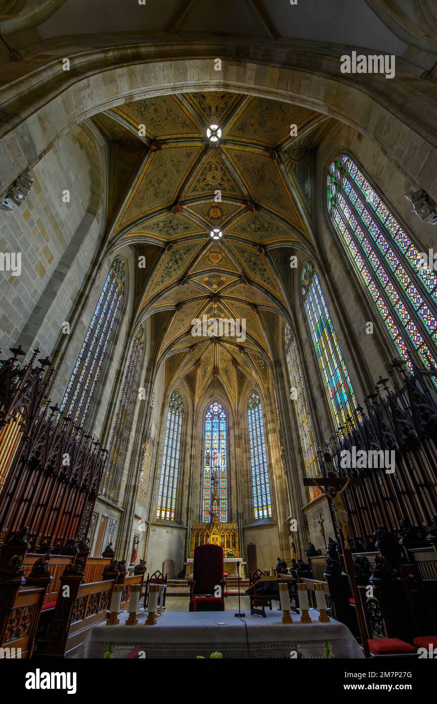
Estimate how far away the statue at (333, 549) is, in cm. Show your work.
Edges: (330, 537), (332, 560)
Actual size ≈ 38.4 cm
Apparent size = √((332 - 330)² + (560 - 537)²) = 23 px
Focal length ≈ 320 px
Depth = focal length × actual size / apparent size = 320 × 38.4 / 23 = 534.3 cm
